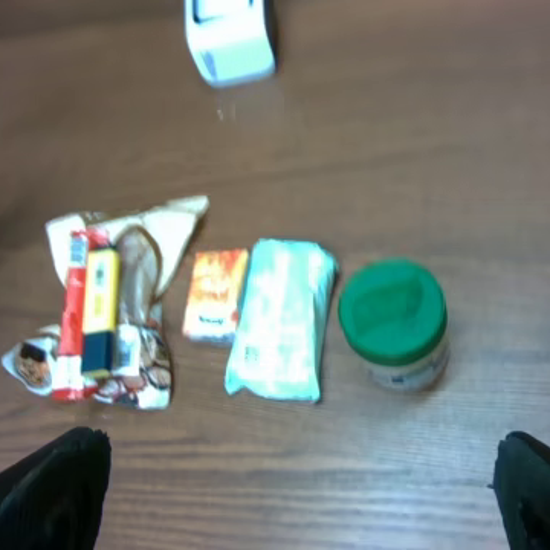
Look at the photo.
**Question:** Tell me the sideways offset of the green can relative to the end effector. Answer in inches.
**Answer:** right by 2.1 in

**Question:** What's the approach distance from the fingertips to the green can (inches)?
**Answer:** 7.8 in

